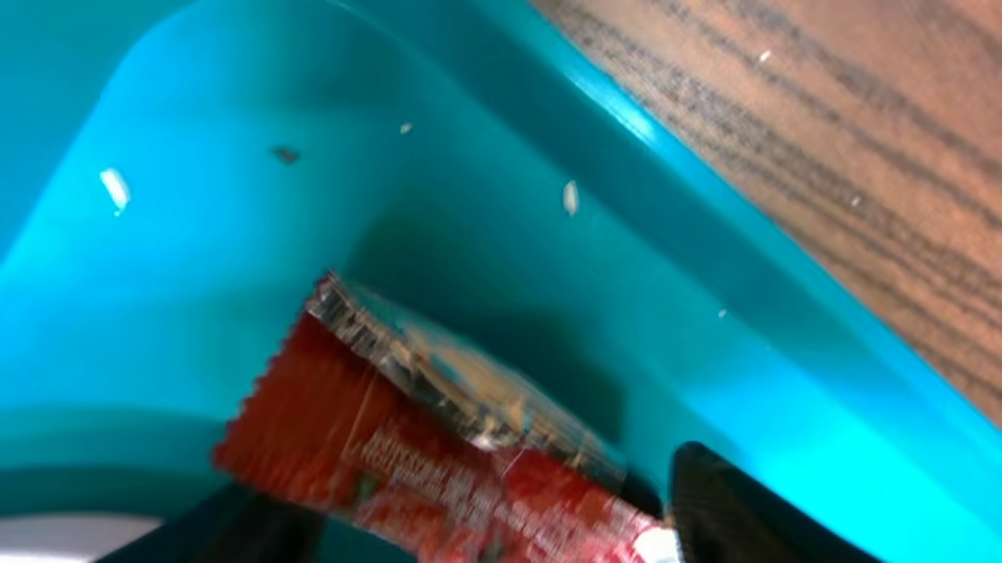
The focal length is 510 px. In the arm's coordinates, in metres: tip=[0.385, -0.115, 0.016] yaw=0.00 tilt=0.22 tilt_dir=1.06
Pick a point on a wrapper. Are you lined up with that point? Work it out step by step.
Wrapper: pixel (410, 441)
Going straight down, the gripper lands at: (497, 463)
Gap right in the picture: about -0.015 m
Gap up in the picture: about 0.017 m
Picture right, in the arm's axes = (cos(yaw), sin(yaw)) = (cos(0.00), sin(0.00)) = (1.000, 0.000)
Picture up, in the arm's axes = (-sin(yaw), cos(yaw)) = (0.000, 1.000)
Move = gap right * picture right + gap up * picture up = -0.015 * (1.000, 0.000) + 0.017 * (0.000, 1.000) = (-0.015, 0.017) m
New position = tip + move = (0.385, -0.115) + (-0.015, 0.017) = (0.370, -0.098) m
Distance to move = sqrt((-0.015)^2 + 0.017^2) = 0.023 m
Lined up (within 0.02 m)? 0.023 >= 0.02, so no
